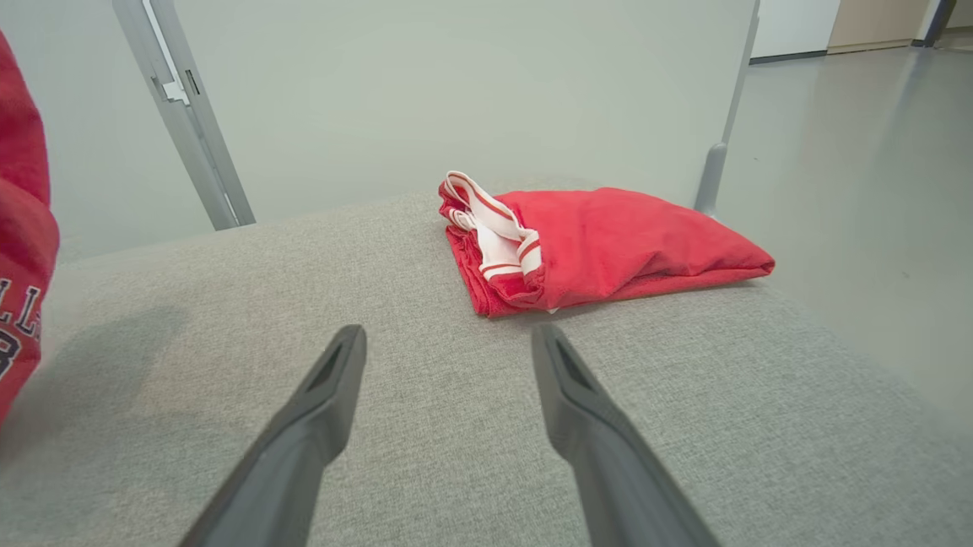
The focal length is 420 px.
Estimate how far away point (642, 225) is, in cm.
30.1
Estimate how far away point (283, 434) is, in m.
0.073
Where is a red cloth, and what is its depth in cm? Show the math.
Position in the image: (554, 250)
Opposite edges: (450, 242), (763, 275)
Span in pixels = √((763 − 450)² + (275 − 242)²) = 315 px
True span ≈ 22.6 cm
Depth = focal length × true span ÷ span in pixels = 420 × 22.6 ÷ 315 = 30.1 cm
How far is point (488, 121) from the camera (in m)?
0.756
